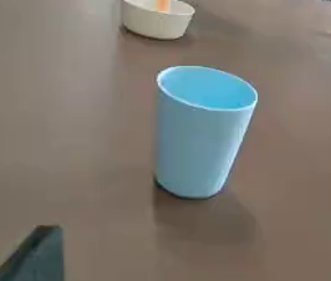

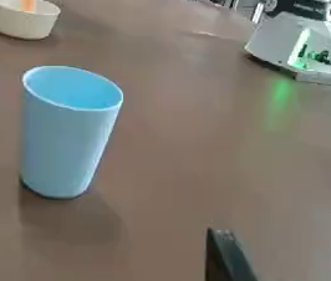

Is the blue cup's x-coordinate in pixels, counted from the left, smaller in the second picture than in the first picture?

yes

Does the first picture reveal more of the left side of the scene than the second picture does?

yes

